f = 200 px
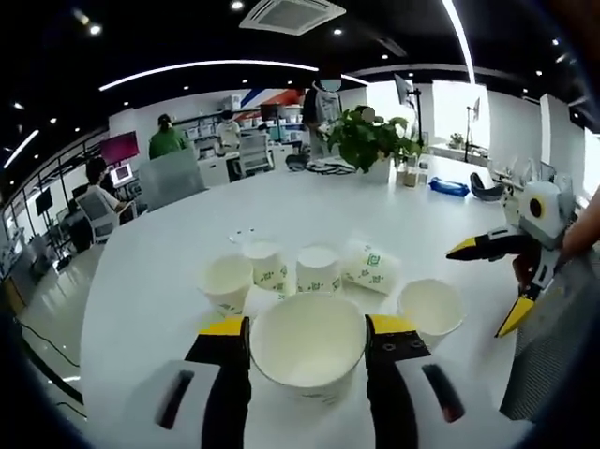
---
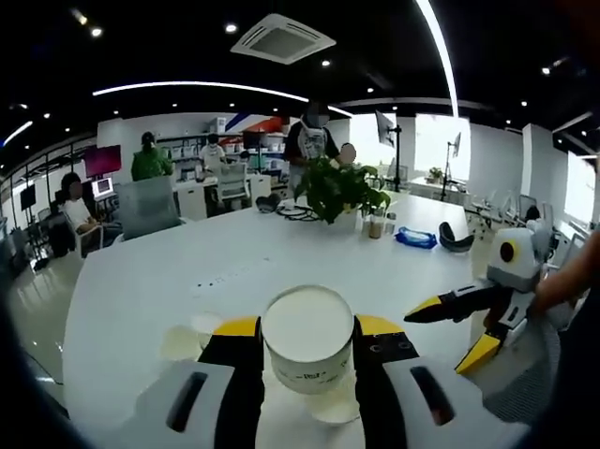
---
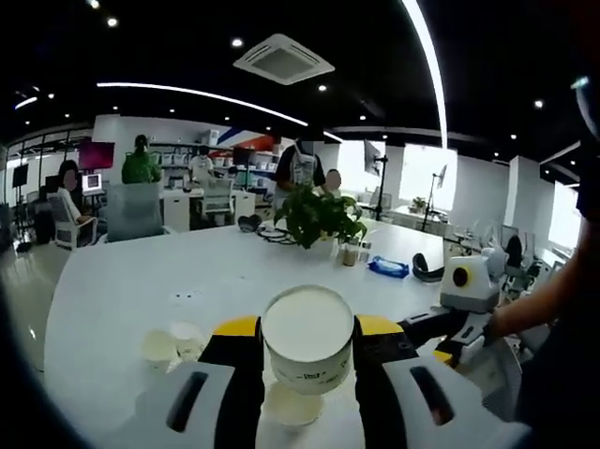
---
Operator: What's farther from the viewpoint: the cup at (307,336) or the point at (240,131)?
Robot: The point at (240,131) lies farther out.
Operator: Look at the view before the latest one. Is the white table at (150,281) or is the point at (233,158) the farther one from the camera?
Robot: The point at (233,158) sits farther back.
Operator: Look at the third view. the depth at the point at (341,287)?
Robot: It's roughly 633 mm from the lens.
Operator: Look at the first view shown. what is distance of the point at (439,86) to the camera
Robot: Its depth is about 3479 mm.
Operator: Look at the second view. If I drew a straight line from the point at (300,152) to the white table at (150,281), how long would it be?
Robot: About 1497 mm, straight-line.
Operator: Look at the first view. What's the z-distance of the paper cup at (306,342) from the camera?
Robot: About 98 mm from the camera.
